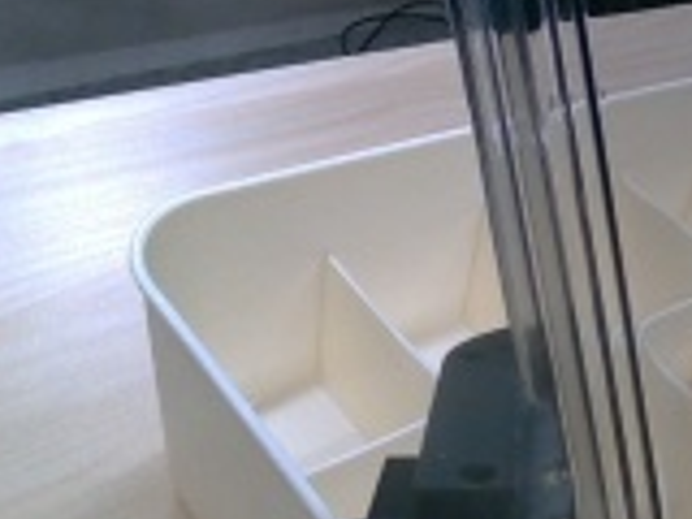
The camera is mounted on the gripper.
[request] Camera-to-point at 84,214 range?
[reply] 0.343 meters
[request] Let me know the depth of the point at 28,23.
[reply] 1.704 meters
[request] Between the point at 499,114 and the point at 322,19, which is at greater depth?
[reply] The point at 322,19
